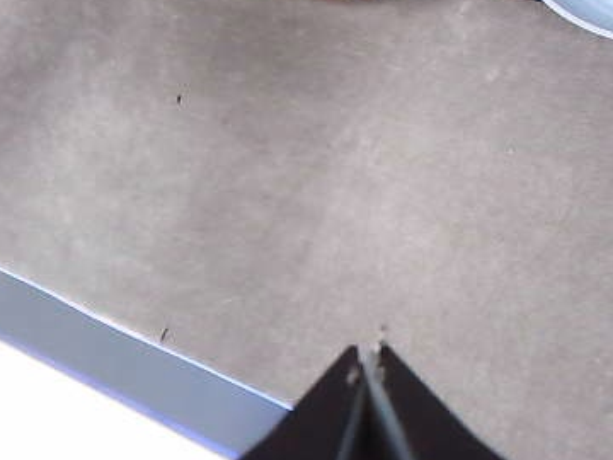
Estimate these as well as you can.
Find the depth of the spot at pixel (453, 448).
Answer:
9.3 centimeters
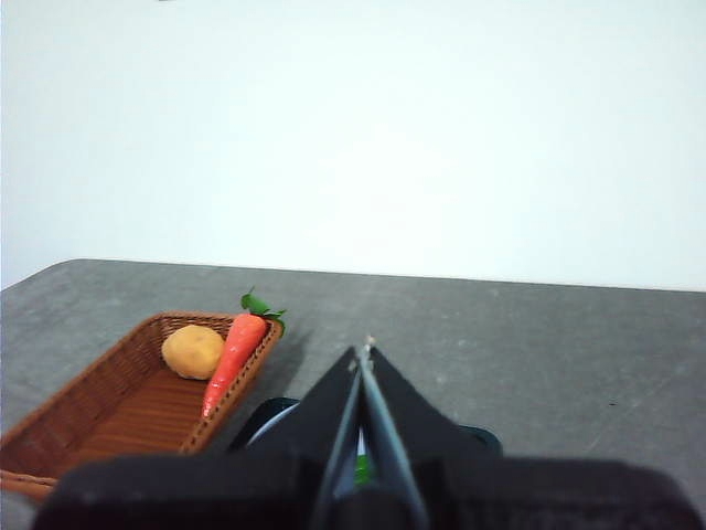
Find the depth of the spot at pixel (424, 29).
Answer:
68.9 centimeters
